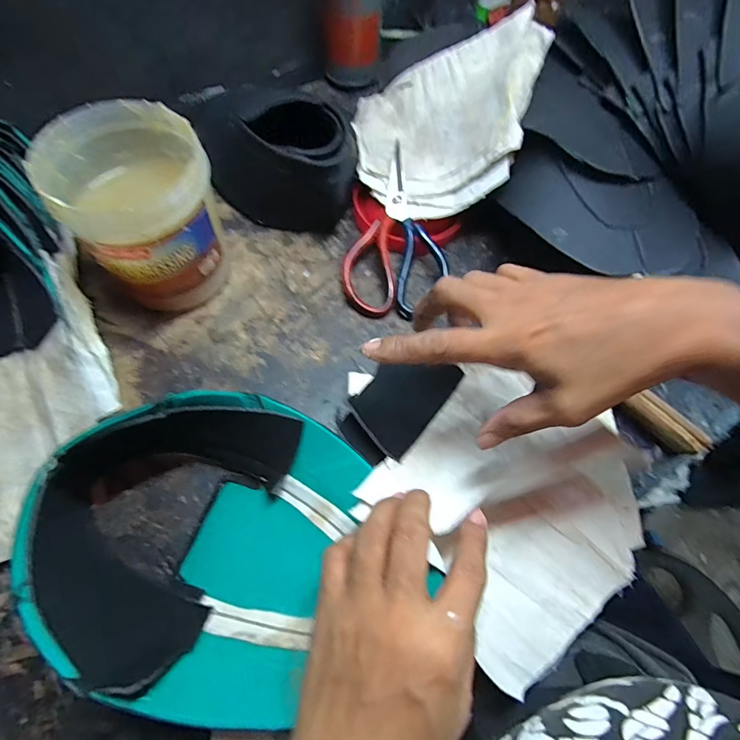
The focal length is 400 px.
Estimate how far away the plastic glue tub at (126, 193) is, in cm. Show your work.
Edges: (148, 100), (148, 308)
Real size ≈ 18.4 cm
Size in pixels = 308 − 100 = 208 px
Depth = focal length × real size ÷ size in pixels = 400 × 18.4 ÷ 208 = 35.4 cm
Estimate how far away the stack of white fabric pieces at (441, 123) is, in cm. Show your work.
Edges: (356, 168), (552, 43)
Real size ≈ 24.4 cm
Size in pixels = √((552 − 356)² + (168 − 43)²) = 232 px
Depth = focal length × real size ÷ size in pixels = 400 × 24.4 ÷ 232 = 42.1 cm
